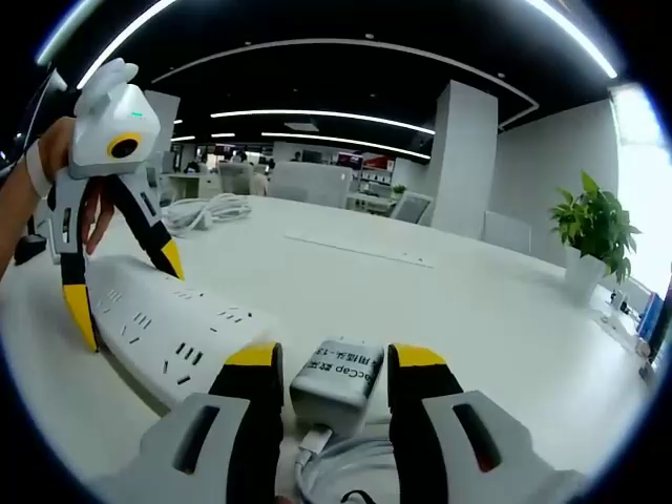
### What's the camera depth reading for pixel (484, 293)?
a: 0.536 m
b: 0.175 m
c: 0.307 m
c

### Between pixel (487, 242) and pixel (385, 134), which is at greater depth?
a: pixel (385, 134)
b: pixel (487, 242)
a

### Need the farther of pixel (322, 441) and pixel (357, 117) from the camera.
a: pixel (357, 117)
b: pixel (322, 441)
a

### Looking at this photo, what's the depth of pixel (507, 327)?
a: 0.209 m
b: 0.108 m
a

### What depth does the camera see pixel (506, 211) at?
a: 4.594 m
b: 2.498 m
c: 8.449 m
b

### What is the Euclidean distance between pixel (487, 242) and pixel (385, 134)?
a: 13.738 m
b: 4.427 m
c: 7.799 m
b

